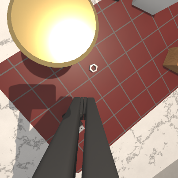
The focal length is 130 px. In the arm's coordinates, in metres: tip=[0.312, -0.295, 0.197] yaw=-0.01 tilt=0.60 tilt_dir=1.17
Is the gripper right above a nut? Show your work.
Nut: at (95, 67)
Spot straight below the gripper: (72, 85)
Error right in the picture ~ 0.040 m
Error up in the picture ~ 0.031 m
Picture right, in the arm's axes = (cos(yaw), sin(yaw)) = (cos(-0.01), sin(-0.01)) = (1.000, -0.010)
Picture up, in the arm's axes = (-sin(yaw), cos(yaw)) = (0.010, 1.000)
Move = error right * picture right + error up * picture up = 0.040 * (1.000, -0.010) + 0.031 * (0.010, 1.000) = (0.040, 0.031) m
Target = tip + move = (0.312, -0.295) + (0.040, 0.031) = (0.352, -0.264) m
Length of the move = sqrt(0.040**2 + 0.031**2) = 0.051 m
Lined up (within 0.02 m)? 0.051 >= 0.02, so no
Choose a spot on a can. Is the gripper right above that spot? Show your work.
Can: at (52, 21)
Spot straight below the gripper: (72, 85)
Error right in the picture ~ -0.029 m
Error up in the picture ~ 0.068 m
Picture right, in the arm's axes = (cos(yaw), sin(yaw)) = (cos(-0.01), sin(-0.01)) = (1.000, -0.010)
Picture up, in the arm's axes = (-sin(yaw), cos(yaw)) = (0.010, 1.000)
Move = error right * picture right + error up * picture up = -0.029 * (1.000, -0.010) + 0.068 * (0.010, 1.000) = (-0.028, 0.068) m
Target = tip + move = (0.312, -0.295) + (-0.028, 0.068) = (0.284, -0.227) m
Length of the move = sqrt((-0.028)**2 + 0.068**2) = 0.074 m
Lined up (within 0.02 m)? 0.074 >= 0.02, so no
